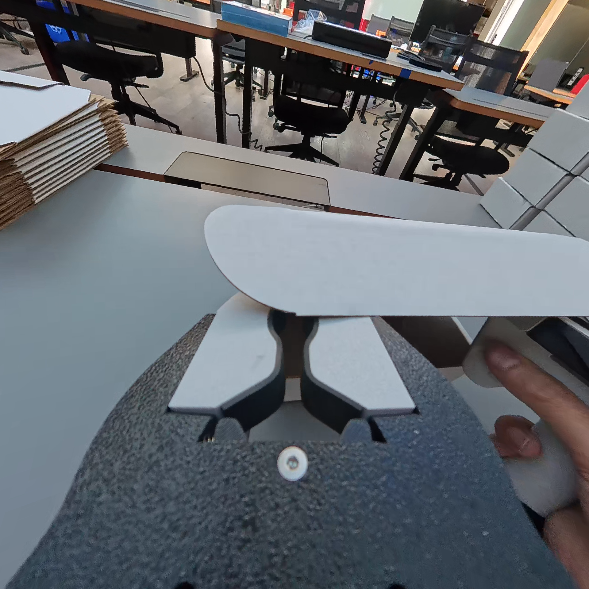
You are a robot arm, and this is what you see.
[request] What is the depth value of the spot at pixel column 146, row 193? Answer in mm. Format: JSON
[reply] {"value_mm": 326}
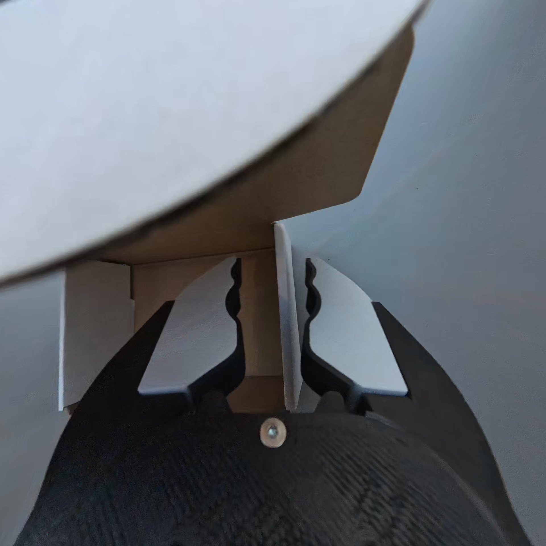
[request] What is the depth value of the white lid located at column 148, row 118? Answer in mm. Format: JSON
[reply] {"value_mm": 36}
